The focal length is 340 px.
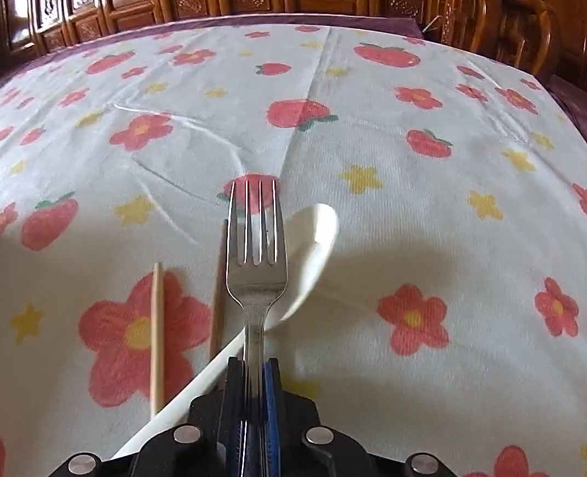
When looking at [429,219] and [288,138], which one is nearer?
[429,219]

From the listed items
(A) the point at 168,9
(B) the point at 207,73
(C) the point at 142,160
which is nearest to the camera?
(C) the point at 142,160

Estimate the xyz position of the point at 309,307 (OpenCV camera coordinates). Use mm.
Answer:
(7, 30, 146)

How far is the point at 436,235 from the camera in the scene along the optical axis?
0.173m

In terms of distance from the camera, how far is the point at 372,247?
0.167 meters

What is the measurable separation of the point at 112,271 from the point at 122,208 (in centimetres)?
4.9

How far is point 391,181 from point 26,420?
241 millimetres

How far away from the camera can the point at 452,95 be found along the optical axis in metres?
0.289

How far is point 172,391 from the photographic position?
4.76 inches

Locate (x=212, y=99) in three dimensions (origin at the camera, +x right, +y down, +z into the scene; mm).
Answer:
(-67, -124, 274)

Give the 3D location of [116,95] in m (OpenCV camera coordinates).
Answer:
(-0.184, -0.163, 0.307)

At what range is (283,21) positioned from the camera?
82.0 centimetres

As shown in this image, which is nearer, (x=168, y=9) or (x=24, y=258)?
(x=24, y=258)

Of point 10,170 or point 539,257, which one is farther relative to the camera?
point 10,170

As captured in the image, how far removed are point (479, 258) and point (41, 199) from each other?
0.296 m

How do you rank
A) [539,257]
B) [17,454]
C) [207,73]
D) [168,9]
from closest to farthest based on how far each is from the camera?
[17,454] < [539,257] < [207,73] < [168,9]

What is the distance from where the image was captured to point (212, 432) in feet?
0.245

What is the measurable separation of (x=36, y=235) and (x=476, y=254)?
0.895 feet

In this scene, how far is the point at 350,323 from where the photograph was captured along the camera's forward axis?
0.463 ft

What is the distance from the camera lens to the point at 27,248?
6.82 inches

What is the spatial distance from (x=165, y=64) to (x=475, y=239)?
0.376 m

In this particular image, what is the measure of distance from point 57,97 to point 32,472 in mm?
438

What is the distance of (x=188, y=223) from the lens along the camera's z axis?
17.9cm
